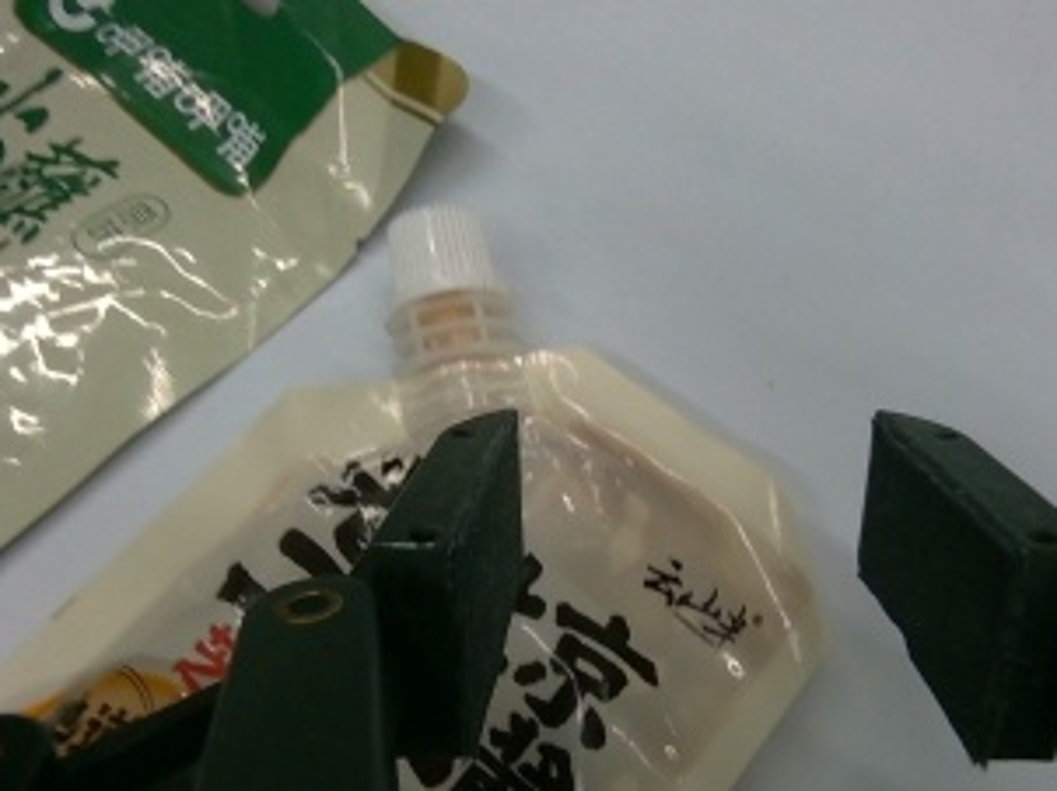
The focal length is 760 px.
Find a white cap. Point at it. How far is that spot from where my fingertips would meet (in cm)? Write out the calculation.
Where the fingertips would meet: at (688, 463), depth: about 11.2 cm
White cap: at (435, 236), depth: about 14.7 cm
Ahead = object depth - fingertip depth = 14.7 - 11.2 = 3.5 cm
Right of the fingertips: about -4.6 cm
Down from the fingertips: about -4.2 cm
Distance = sqrt(ahead^2 + right^2 + down^2) = sqrt(3.5^2 + (-4.6)^2 + (-4.2)^2) = 7.1 cm
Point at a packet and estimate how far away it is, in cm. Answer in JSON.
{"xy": [152, 148], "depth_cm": 14.9}
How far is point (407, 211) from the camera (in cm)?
15.2
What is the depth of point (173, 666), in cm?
10.5
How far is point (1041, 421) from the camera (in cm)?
13.9
